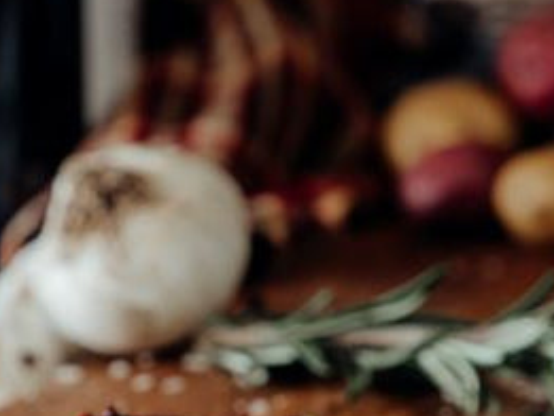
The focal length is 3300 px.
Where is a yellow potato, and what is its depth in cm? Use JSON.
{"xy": [444, 119], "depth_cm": 115.4}
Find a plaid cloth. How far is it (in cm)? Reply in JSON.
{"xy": [296, 37], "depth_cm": 120.5}
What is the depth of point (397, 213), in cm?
115.5
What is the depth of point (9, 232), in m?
1.086
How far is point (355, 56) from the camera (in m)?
1.225
